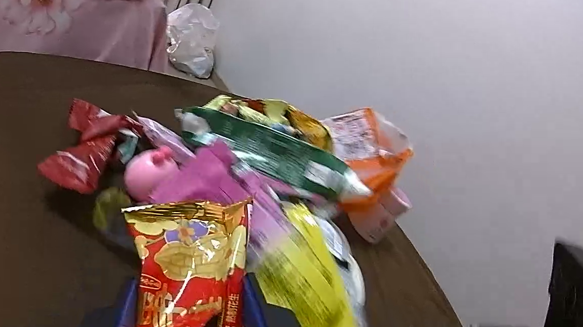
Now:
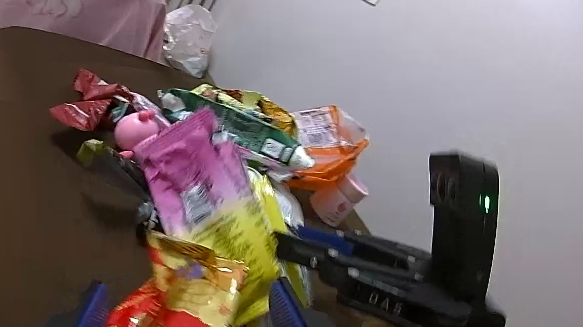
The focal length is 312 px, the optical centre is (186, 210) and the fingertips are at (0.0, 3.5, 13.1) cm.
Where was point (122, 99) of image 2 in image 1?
[129, 133]
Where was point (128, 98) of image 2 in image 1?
[136, 131]
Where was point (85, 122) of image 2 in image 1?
[85, 176]
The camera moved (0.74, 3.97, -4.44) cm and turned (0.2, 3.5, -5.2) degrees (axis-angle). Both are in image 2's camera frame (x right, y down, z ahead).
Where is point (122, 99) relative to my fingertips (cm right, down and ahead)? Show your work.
Match in image 1: (129, 133)
Lens distortion: too large to triangulate
Estimated depth: about 25.8 cm
Right of the camera: about -5.6 cm
Down from the camera: about -9.8 cm
Offset = (right, down, depth) - fingertips = (-5.6, -9.8, 25.8) - (0.0, 3.5, 13.1) = (-5.6, -13.3, 12.7) cm
Would the fingertips close on that exact spot? no
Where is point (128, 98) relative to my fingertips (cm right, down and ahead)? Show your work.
Match in image 1: (136, 131)
Lens distortion: too large to triangulate
Estimated depth: about 26.5 cm
Right of the camera: about -5.2 cm
Down from the camera: about -10.1 cm
Offset = (right, down, depth) - fingertips = (-5.2, -10.1, 26.5) - (0.0, 3.5, 13.1) = (-5.2, -13.6, 13.4) cm
Would the fingertips close on that exact spot? no
